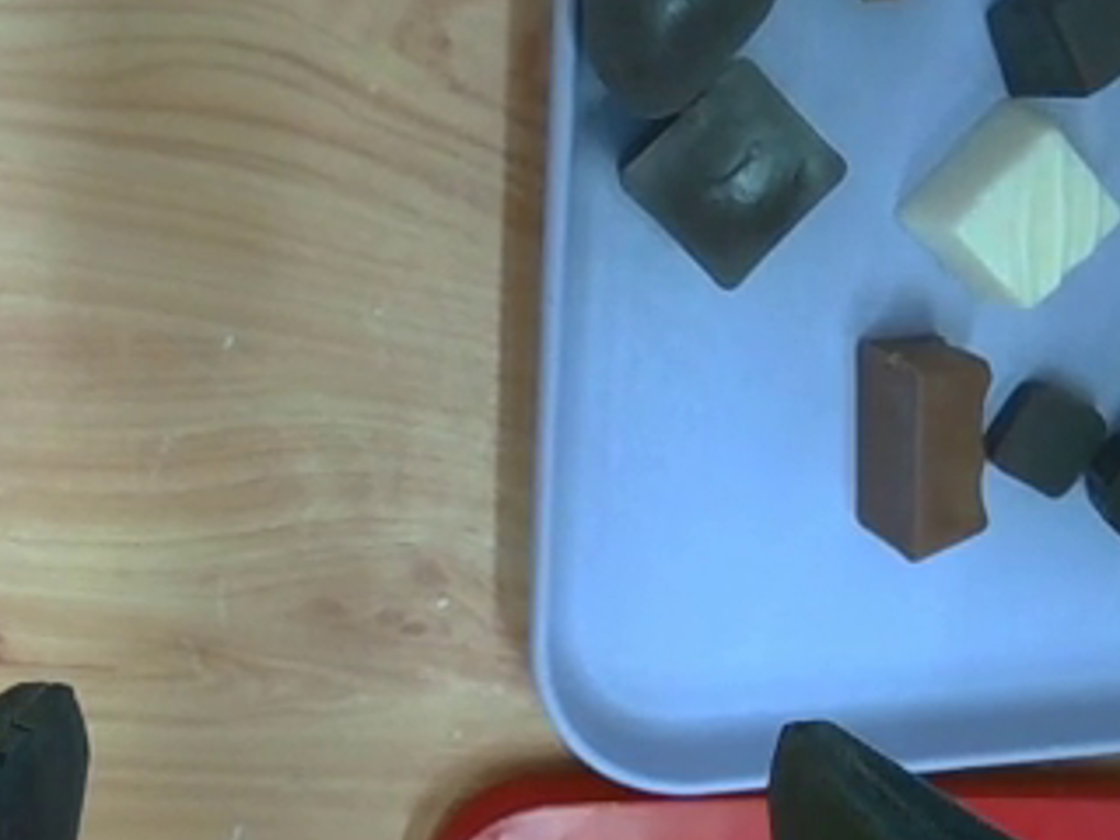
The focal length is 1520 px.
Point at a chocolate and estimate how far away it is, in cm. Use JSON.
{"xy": [922, 379], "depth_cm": 25.4}
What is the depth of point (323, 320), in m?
0.253
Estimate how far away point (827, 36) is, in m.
0.245
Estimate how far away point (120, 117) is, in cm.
23.4
